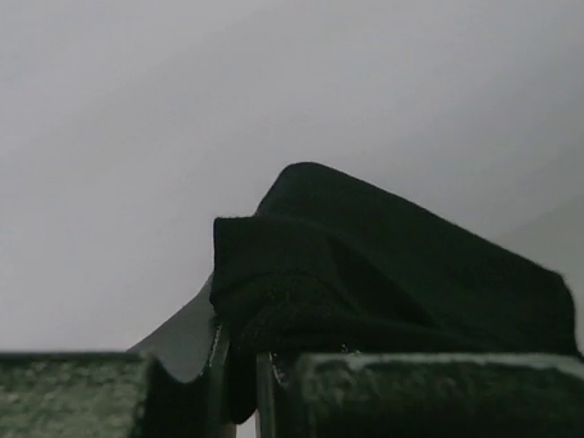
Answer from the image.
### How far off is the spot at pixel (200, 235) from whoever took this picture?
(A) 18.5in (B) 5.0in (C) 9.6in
A

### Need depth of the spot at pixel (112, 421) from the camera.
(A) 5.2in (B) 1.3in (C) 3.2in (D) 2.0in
B

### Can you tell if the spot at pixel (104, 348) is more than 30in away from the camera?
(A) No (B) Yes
A

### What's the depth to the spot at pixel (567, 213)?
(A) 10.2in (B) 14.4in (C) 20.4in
C

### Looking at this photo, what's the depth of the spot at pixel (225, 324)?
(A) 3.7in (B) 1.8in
A

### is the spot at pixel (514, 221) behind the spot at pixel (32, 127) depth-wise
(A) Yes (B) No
A

